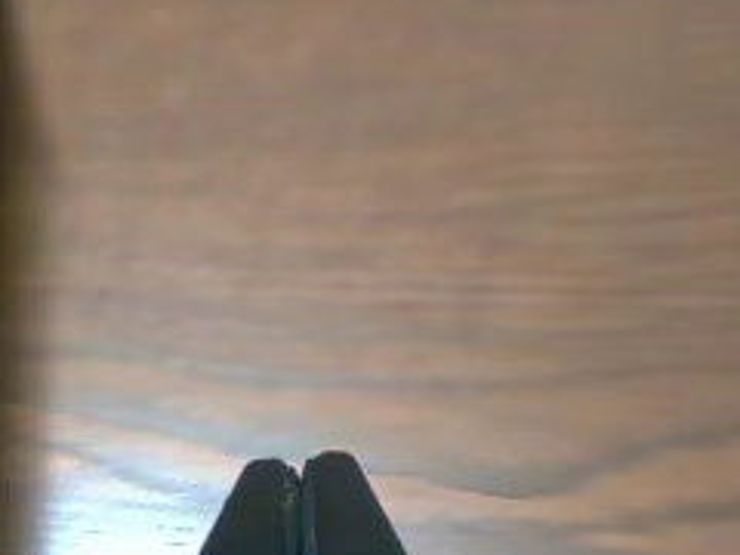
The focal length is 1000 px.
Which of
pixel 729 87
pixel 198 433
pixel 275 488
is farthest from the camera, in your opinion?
pixel 198 433

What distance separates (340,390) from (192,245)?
7.7 cm

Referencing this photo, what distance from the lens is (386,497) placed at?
36.7 cm

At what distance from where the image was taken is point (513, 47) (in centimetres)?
35.7

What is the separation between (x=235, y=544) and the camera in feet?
0.257

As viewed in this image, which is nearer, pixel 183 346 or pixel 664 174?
pixel 664 174

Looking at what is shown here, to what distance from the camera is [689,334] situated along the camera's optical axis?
0.349 metres

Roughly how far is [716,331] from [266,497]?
0.948ft

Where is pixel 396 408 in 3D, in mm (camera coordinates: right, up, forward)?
(8, -46, 366)

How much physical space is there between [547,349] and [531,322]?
11 mm

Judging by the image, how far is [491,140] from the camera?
1.177 feet

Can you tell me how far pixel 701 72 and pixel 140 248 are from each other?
213 millimetres

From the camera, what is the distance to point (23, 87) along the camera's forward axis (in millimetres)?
388

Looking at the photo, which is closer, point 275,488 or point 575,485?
point 275,488

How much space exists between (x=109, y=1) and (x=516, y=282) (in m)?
0.191

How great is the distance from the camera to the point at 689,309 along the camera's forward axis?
349 millimetres

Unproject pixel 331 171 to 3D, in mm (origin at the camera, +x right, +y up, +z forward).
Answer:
(-15, 40, 368)

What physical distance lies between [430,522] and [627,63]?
0.175 metres

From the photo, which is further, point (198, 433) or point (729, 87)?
point (198, 433)

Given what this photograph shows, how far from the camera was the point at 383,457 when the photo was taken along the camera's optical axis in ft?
1.205

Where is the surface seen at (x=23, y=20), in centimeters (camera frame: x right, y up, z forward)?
(-14.1, 10.4, 38.8)

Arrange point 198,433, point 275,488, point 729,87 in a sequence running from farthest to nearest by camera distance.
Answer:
point 198,433, point 729,87, point 275,488

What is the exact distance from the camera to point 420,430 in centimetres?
36.5
